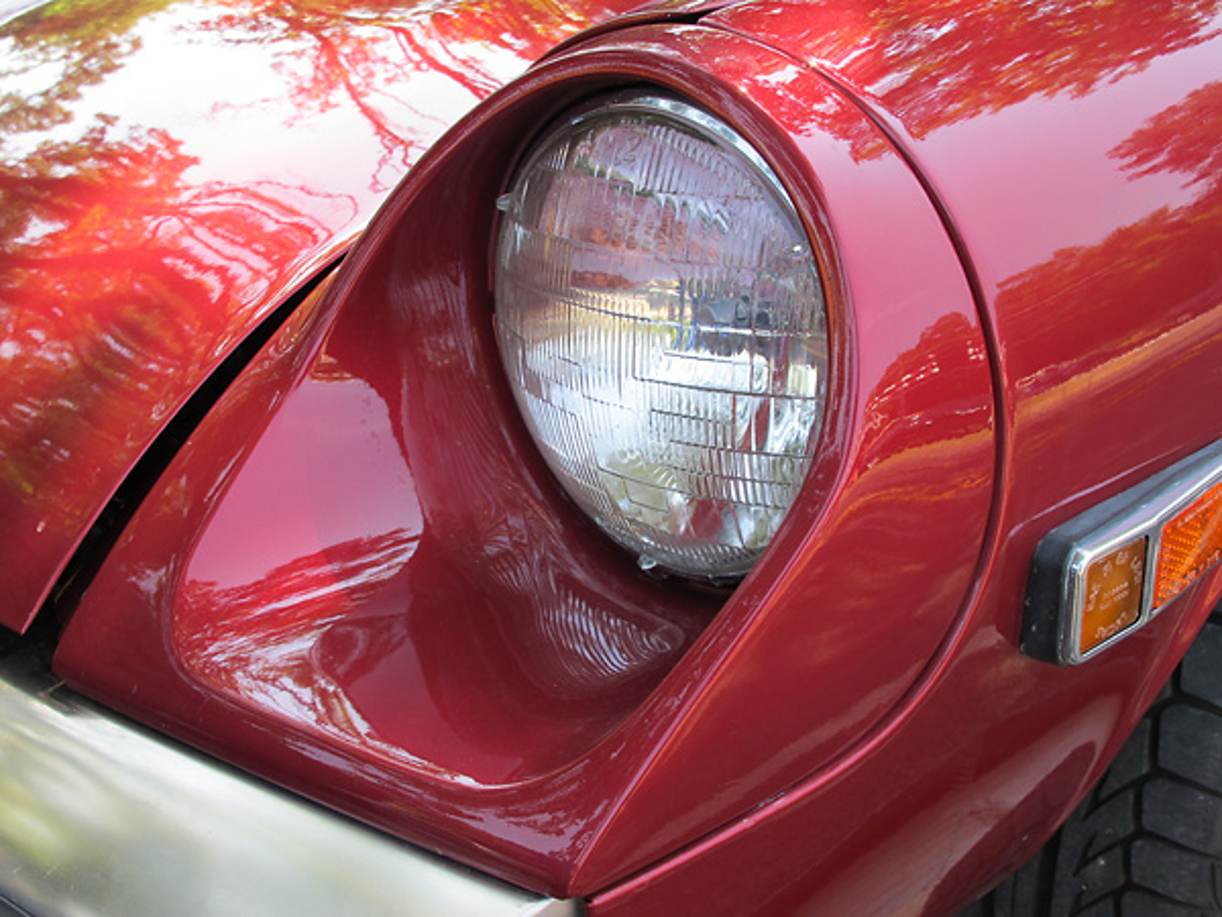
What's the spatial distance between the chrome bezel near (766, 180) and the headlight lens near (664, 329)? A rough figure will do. 7 centimeters
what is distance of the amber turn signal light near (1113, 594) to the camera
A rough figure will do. 75 centimeters
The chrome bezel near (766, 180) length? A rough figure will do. 17 centimeters
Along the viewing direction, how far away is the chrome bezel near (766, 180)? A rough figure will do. 70 centimeters
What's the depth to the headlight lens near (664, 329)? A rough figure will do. 73 centimeters
